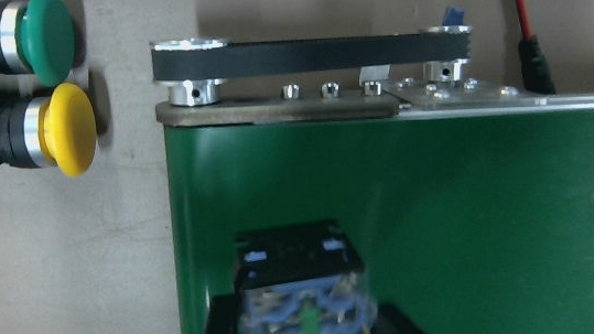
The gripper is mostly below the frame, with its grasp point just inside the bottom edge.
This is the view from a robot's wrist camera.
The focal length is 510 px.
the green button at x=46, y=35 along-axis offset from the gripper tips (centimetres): 5
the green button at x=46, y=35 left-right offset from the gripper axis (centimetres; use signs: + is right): -10
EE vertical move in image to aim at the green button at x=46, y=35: up
